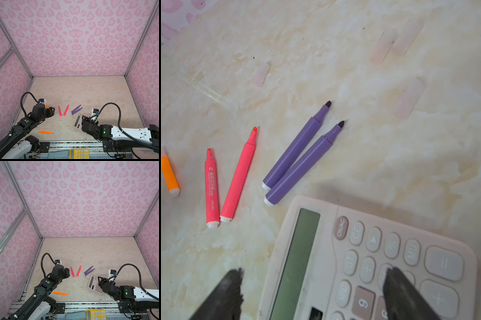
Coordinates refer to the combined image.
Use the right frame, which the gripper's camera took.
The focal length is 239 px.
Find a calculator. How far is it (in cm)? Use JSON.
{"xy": [341, 265], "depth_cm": 19.2}
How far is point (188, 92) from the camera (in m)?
0.507
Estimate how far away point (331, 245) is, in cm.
20.1
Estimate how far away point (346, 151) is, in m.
0.253
